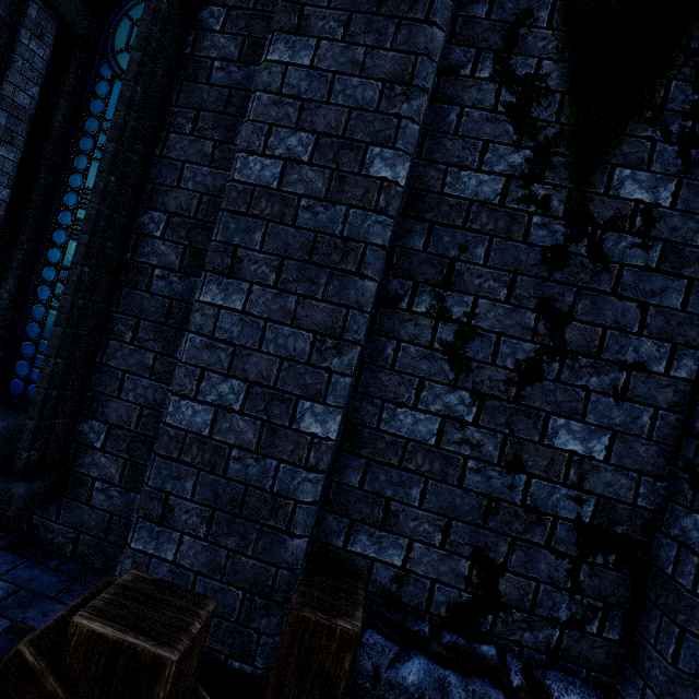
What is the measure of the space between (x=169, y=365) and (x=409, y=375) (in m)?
1.60

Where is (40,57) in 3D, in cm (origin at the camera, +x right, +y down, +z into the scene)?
(-237, -225, 269)

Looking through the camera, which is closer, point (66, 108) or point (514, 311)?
point (514, 311)

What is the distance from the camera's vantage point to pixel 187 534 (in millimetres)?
2002

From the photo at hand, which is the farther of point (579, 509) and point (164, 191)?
point (164, 191)

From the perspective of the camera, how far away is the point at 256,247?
6.67ft

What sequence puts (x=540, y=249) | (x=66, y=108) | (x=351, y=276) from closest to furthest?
(x=351, y=276)
(x=540, y=249)
(x=66, y=108)

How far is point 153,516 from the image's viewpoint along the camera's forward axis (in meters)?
2.03

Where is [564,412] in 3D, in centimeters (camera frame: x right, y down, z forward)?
(128, 37, 208)

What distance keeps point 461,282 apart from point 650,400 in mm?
1279

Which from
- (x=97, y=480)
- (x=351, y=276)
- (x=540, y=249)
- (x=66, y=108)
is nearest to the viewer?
(x=351, y=276)

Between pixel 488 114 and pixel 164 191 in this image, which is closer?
pixel 488 114

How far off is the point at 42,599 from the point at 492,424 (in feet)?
9.30

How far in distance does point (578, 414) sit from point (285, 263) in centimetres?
193

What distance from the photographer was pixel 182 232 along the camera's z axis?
7.87ft

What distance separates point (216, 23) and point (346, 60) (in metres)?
1.17

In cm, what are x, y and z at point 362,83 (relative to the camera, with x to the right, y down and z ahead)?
(7, -153, 201)

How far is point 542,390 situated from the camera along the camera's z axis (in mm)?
2100

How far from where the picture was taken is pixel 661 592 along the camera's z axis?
1.87m

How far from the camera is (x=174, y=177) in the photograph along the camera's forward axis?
242 centimetres

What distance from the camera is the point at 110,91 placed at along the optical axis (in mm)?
3014

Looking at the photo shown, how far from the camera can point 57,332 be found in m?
2.16

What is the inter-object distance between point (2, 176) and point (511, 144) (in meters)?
3.67
